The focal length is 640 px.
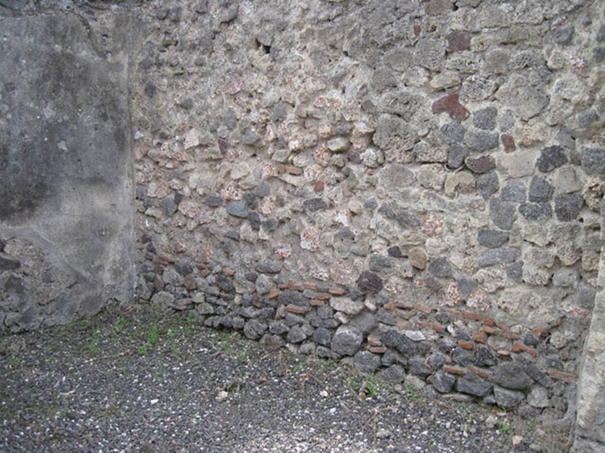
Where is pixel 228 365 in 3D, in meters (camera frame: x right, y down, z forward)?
(-0.44, 0.83, 3.76)

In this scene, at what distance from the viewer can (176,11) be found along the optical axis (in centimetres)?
429

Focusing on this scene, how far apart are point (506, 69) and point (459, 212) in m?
0.72

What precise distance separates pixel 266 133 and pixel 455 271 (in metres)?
1.44

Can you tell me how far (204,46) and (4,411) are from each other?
2470 millimetres

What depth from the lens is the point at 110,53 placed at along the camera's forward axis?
14.5 ft

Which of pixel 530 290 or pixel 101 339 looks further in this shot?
pixel 101 339

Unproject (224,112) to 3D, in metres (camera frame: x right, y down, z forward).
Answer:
(-0.50, -0.73, 4.10)

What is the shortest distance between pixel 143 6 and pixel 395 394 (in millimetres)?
3109

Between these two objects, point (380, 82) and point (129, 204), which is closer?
point (380, 82)

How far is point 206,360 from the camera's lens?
12.6 ft

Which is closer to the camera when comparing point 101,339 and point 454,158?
point 454,158

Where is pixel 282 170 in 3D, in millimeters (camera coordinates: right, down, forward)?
(-123, -340, 3830)

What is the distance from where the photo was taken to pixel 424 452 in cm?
294

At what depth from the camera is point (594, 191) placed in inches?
109

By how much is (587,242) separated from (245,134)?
2097mm

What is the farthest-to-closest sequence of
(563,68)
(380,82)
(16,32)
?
(16,32) > (380,82) > (563,68)

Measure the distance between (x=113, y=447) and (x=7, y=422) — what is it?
581 millimetres

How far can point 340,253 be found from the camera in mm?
3613

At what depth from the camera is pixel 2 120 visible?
13.1 ft

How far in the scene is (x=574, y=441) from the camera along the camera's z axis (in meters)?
2.69

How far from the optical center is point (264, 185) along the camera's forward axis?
3.93m

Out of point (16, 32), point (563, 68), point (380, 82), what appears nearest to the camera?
point (563, 68)
